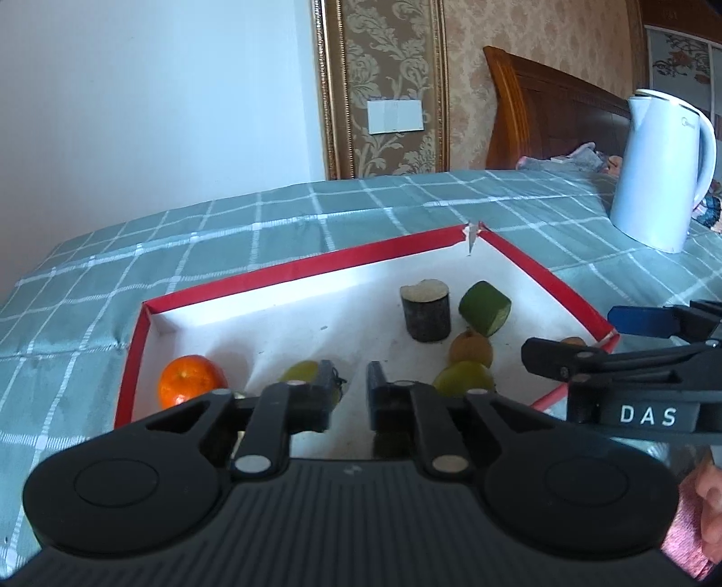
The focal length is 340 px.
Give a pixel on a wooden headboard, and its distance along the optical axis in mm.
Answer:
[551, 113], 1026 mm

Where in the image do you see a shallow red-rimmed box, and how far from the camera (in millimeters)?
(289,271), 278 millimeters

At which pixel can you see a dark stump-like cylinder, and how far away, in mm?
(427, 314), 224 mm

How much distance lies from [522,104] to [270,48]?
0.824m

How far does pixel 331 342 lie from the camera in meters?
0.240

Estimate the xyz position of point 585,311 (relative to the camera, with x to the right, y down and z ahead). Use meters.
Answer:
(0.173, 0.019, 0.205)

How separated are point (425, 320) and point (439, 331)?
1.4 centimetres

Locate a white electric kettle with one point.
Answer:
(661, 172)

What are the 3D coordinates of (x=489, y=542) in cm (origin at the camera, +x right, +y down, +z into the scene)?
(2.2, 4.0, 3.8)

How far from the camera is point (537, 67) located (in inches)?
38.16

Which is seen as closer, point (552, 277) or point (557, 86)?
point (552, 277)

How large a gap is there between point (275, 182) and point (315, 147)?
140mm

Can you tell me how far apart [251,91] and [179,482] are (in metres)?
0.853

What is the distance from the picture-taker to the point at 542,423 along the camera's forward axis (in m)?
0.070

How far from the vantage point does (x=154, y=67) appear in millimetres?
559

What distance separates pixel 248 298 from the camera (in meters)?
0.271

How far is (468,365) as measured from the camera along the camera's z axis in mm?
174

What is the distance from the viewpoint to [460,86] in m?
0.911

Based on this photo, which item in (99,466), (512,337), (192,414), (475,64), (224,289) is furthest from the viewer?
(475,64)

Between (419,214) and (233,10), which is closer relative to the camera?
(419,214)

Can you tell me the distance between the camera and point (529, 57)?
3.219 feet
